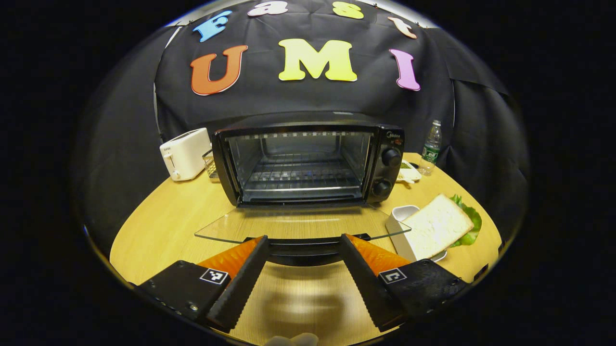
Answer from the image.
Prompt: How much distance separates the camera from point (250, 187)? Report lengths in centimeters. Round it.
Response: Somewhere near 33 centimeters.

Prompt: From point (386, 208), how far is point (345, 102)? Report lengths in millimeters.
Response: Estimated: 541 millimeters.

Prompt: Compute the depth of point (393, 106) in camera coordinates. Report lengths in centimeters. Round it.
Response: 60 centimeters from the camera.

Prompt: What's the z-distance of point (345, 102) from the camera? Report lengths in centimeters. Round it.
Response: I'd say 60 centimeters.

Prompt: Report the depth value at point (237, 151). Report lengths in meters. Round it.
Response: Looks like 0.29 meters.

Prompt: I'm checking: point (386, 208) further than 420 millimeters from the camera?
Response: No

